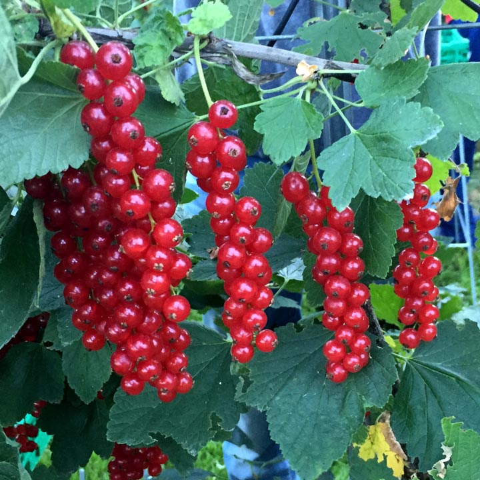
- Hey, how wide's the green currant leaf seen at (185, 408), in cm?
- About 5.7 centimetres.
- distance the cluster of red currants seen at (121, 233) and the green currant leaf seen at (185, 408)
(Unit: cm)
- My estimate is 11.2 centimetres.
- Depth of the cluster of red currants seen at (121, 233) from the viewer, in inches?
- It's about 10.9 inches away.
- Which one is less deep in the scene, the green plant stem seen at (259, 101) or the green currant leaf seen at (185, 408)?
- The green plant stem is the nearer one.
